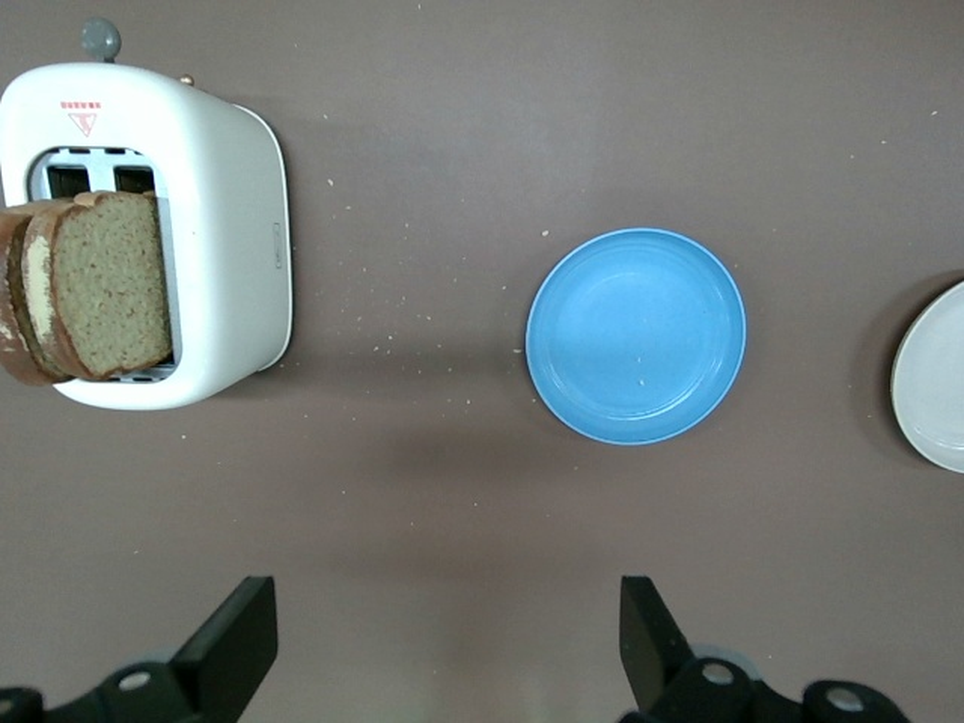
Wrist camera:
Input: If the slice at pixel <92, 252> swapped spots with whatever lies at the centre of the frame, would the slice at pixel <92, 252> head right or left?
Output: right
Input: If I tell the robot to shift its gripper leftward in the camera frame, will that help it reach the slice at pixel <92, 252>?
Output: yes
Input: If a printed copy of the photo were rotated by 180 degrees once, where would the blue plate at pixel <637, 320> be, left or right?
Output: left
